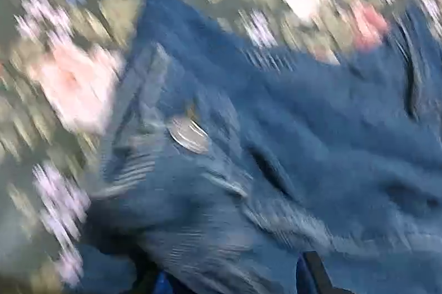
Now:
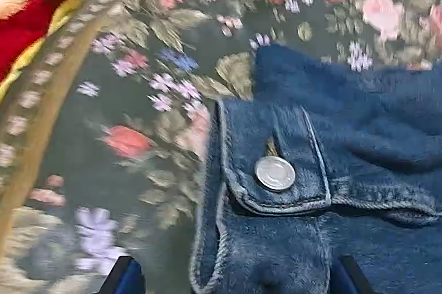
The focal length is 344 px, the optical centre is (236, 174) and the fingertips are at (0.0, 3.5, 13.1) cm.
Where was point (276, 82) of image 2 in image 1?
[156, 30]
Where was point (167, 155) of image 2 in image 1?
[10, 83]
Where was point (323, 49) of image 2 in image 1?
[221, 10]
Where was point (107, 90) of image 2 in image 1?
out of view
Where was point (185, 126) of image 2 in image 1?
[40, 55]
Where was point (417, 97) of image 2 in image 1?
[310, 86]
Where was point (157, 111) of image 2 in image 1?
[17, 33]
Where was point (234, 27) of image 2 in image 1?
out of view
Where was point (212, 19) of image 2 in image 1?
out of view
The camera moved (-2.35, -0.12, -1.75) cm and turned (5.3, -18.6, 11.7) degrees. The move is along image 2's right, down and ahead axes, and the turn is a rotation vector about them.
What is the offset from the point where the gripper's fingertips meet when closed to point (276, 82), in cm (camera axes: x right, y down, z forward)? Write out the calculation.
Match in image 1: (156, 30)
Lens distortion: too large to triangulate
Depth ~ 18.9 cm
Right of the camera ~ 2.3 cm
Down from the camera ~ -5.2 cm
Offset = (right, down, depth) - fingertips = (2.3, -5.2, 18.9) - (0.0, 3.5, 13.1) = (2.3, -8.7, 5.8) cm
Is that point where the fingertips would close? no
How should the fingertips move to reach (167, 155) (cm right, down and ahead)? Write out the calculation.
Match in image 1: (10, 83)
Lens distortion: too large to triangulate
Depth ~ 16.3 cm
Right of the camera = (x - centre x) * depth / focal length = (167 - 236) * 16.3 / 344 = -3.3 cm
Down from the camera = (y - centre y) * depth / focal length = (155 - 174) * 16.3 / 344 = -0.9 cm
Offset = (right, down, depth) - fingertips = (-3.3, -0.9, 16.3) - (0.0, 3.5, 13.1) = (-3.3, -4.4, 3.2) cm
Is that point where the fingertips would close? no
